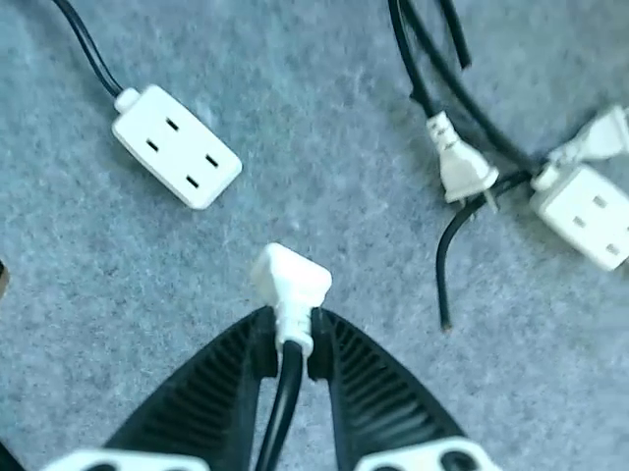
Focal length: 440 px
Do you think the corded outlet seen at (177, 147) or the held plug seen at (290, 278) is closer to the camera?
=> The held plug is nearer the lens.
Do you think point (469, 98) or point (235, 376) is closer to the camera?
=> Point (235, 376) is nearer the lens.
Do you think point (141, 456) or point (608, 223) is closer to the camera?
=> Point (141, 456) is nearer the lens.
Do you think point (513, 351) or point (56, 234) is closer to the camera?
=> Point (56, 234) is nearer the lens.
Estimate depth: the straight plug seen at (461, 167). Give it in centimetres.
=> Somewhere near 20.1 cm.
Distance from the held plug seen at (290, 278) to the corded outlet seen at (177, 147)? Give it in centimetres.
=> It comes to 8.9 cm.
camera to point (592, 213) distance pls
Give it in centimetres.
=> Approximately 20.1 cm.
